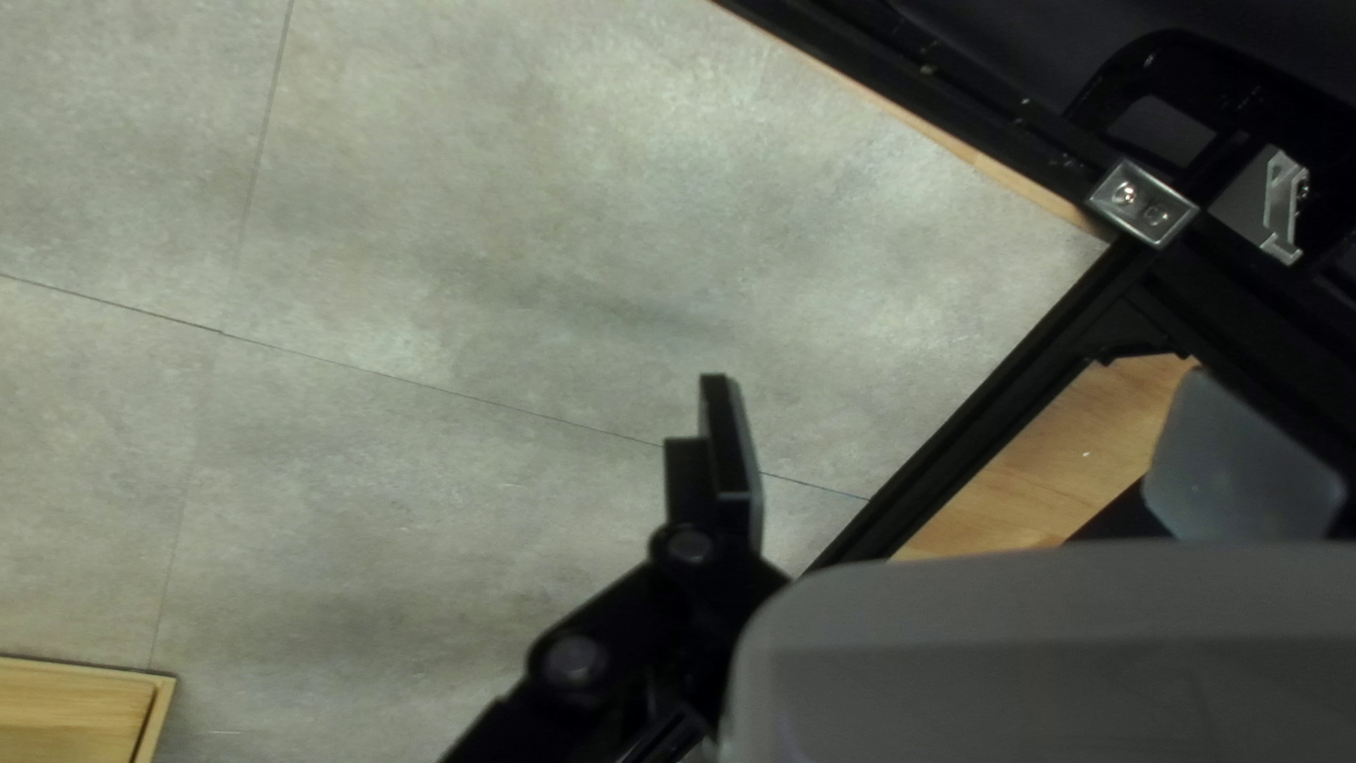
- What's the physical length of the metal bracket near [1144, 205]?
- 1.3 in.
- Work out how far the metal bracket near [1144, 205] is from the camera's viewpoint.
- 11.3 in.
